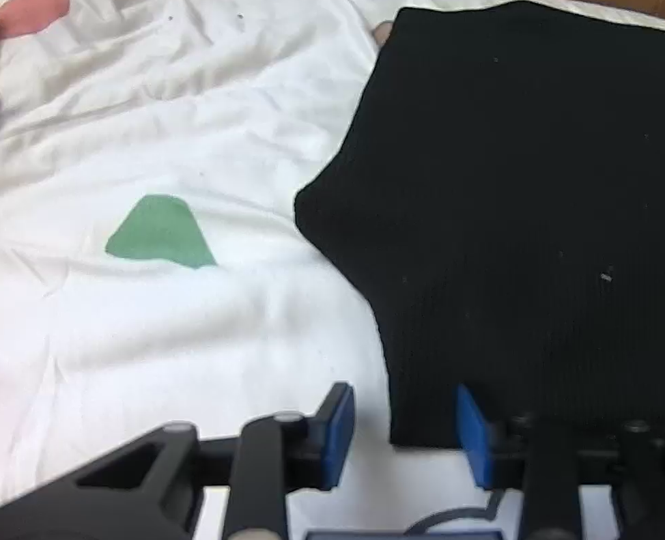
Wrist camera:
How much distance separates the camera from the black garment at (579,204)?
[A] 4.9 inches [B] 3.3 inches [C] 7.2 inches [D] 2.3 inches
C
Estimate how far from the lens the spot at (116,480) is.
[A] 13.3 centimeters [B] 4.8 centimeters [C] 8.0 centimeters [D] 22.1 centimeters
C
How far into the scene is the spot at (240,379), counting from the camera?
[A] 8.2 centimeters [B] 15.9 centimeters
B
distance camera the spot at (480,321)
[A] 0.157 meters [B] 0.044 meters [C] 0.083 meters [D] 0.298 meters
A
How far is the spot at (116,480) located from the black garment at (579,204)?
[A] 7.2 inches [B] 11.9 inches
A
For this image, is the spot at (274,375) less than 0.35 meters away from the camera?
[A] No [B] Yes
B
